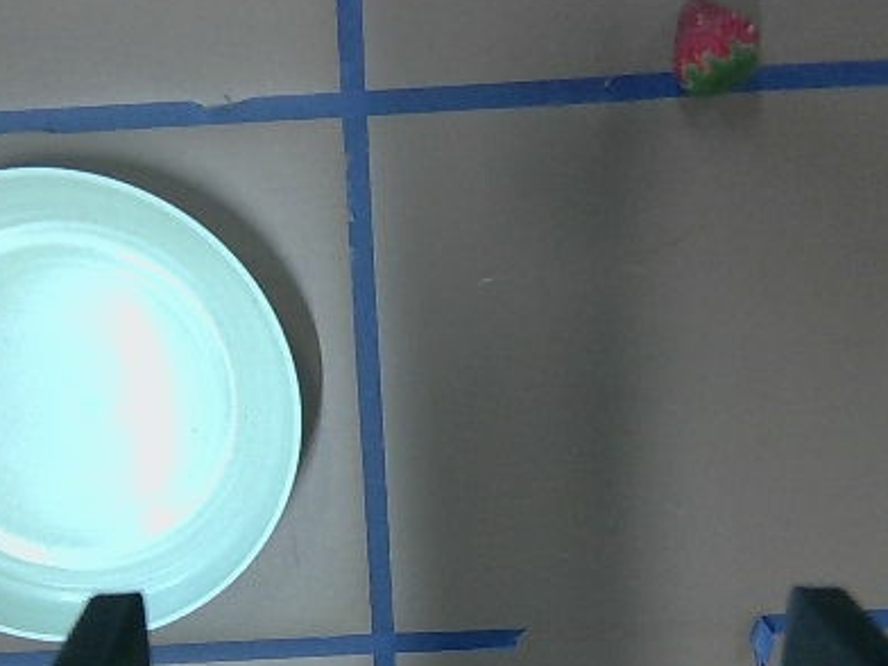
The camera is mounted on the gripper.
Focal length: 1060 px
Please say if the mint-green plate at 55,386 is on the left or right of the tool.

Left

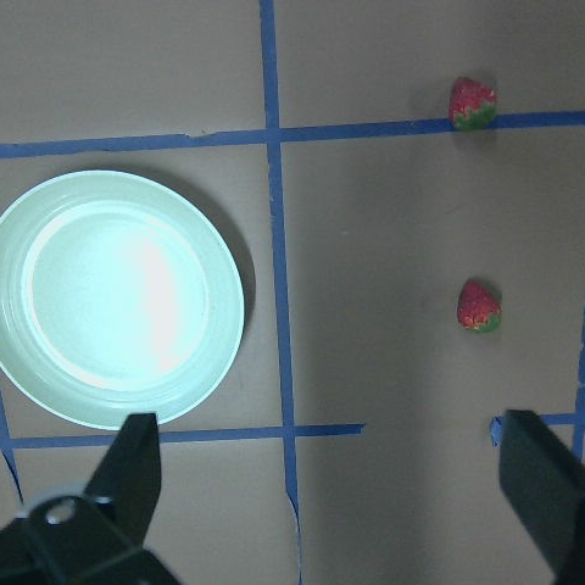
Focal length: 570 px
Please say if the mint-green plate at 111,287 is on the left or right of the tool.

Left

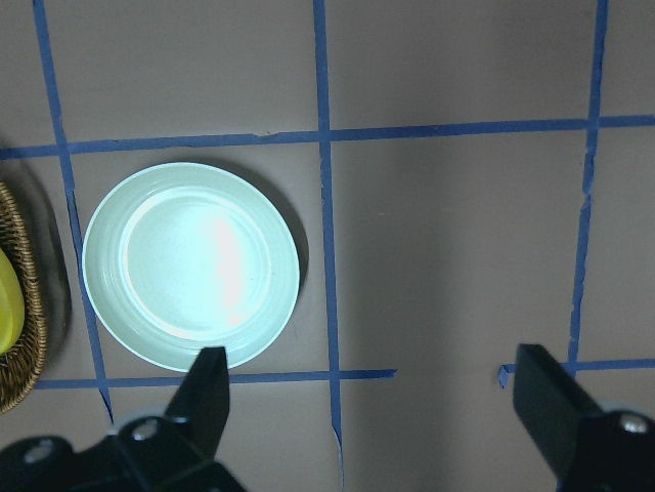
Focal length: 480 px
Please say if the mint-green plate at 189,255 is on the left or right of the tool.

Left

